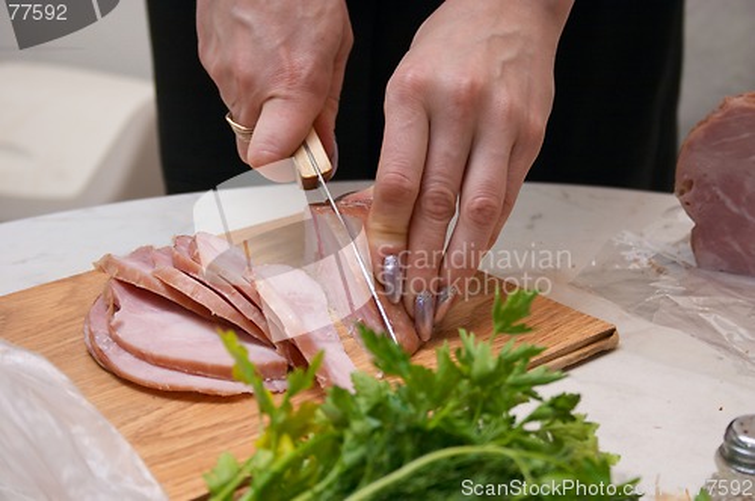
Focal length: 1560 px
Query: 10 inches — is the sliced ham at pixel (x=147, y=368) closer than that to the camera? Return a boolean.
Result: False
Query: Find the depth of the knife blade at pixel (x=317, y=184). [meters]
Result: The camera is 0.704 meters from the knife blade at pixel (x=317, y=184).
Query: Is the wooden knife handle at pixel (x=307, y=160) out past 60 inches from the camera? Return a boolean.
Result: False
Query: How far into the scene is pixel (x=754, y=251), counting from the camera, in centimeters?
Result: The depth is 77.3 centimeters.
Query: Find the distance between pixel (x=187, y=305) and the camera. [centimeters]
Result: Somewhere near 68.4 centimeters.
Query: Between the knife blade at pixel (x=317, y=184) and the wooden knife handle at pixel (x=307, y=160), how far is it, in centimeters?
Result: About 1.2 centimeters.
